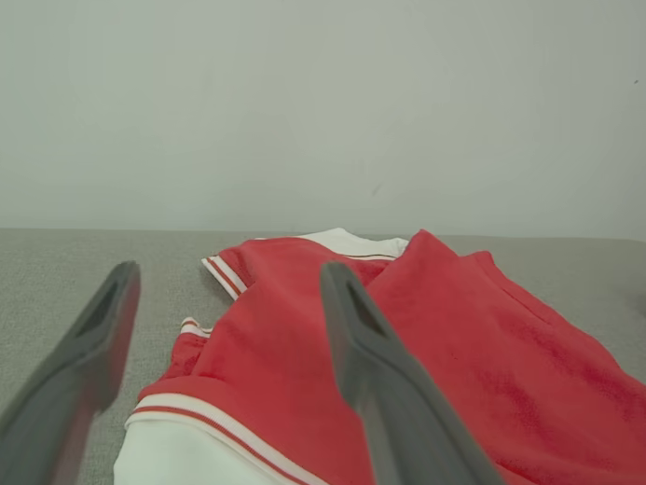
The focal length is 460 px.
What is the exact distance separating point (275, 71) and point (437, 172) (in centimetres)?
29.6

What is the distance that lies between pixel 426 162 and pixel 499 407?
0.459 m

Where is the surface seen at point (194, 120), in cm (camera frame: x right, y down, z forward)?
(-16.3, -15.7, 56.1)

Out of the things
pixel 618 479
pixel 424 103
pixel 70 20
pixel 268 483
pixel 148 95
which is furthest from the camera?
pixel 424 103

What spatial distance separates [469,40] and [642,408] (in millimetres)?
489

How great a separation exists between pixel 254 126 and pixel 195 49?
0.123 m

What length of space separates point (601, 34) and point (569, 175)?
0.212m

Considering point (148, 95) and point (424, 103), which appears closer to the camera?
point (148, 95)

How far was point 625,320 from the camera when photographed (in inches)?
17.95

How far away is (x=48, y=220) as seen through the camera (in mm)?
553

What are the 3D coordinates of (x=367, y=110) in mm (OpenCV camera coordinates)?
(58, -180, 639)

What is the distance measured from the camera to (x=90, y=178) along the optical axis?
0.547m

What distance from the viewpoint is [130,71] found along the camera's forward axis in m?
0.506

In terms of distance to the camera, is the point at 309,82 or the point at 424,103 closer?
the point at 309,82

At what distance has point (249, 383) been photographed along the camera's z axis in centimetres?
25.0

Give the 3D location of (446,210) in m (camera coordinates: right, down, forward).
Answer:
(0.187, -0.051, 0.766)

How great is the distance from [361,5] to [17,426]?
2.005ft

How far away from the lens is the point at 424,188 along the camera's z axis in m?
0.733

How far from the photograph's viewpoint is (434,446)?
0.222 feet

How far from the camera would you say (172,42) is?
1.674 feet

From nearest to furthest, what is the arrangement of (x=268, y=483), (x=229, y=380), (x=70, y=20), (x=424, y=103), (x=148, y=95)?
1. (x=268, y=483)
2. (x=229, y=380)
3. (x=70, y=20)
4. (x=148, y=95)
5. (x=424, y=103)

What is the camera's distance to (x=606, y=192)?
2.817 feet

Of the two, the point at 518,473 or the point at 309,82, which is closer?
the point at 518,473
